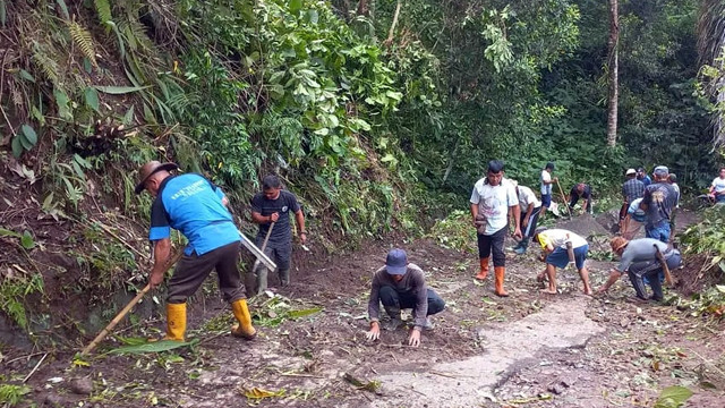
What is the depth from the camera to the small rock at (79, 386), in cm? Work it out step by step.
Edges: (69, 386), (93, 386)
Actual size across the line of sight ≈ 17.9 cm
Size in the image = 93 - 69 = 24 px
Focal length ≈ 680 px
Distance from the camera = focal length · actual size / size in the image = 680 · 17.9 / 24 = 507.2 cm
